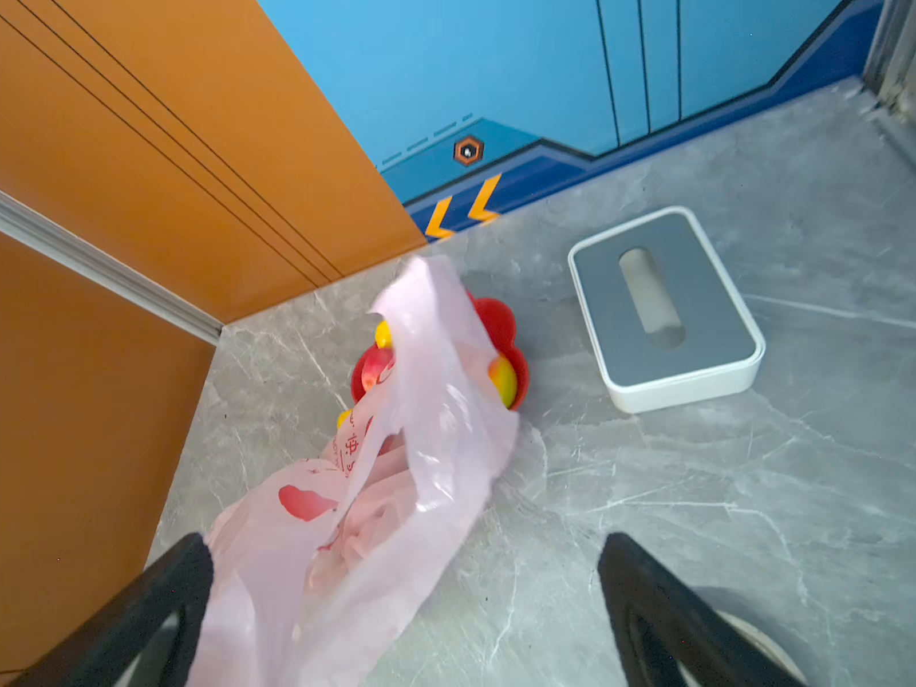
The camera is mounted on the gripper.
Input: remaining gripper advance to the red scalloped dish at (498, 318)?
Output: Roughly 37.4 centimeters.
Input: Estimate the straight-line distance from the gripper tips to the tissue box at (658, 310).
Output: Roughly 37.5 centimeters.
Input: Left/right offset of the red scalloped dish with respect to the end effector?
Output: Right 11.5 centimeters.
